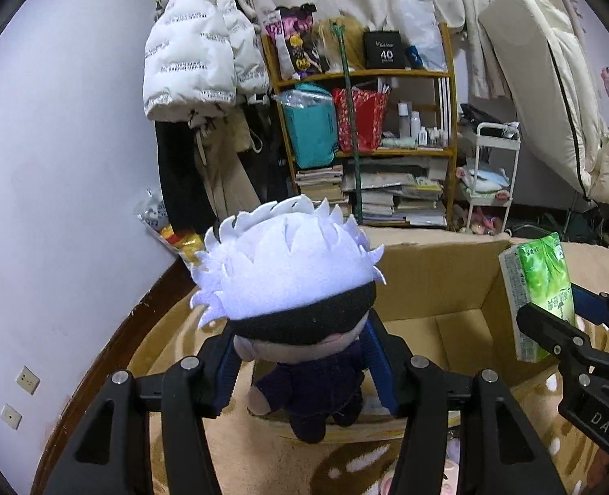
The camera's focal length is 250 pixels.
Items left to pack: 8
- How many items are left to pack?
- There are 8 items left to pack.
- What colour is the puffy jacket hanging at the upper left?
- The puffy jacket is white.
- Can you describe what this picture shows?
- Black robot grippers hold a plush doll with spiky pale hair and a green packet near an open cardboard box, with a cluttered shelf and hanging clothes behind them.
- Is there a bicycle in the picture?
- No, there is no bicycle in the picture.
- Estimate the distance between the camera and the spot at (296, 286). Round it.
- I'd estimate 3 in.
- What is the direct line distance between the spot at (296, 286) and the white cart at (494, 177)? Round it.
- Around 41 in, point to point.
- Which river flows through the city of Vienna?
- The Danube
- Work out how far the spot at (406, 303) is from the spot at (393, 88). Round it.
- Looks like 44 in.
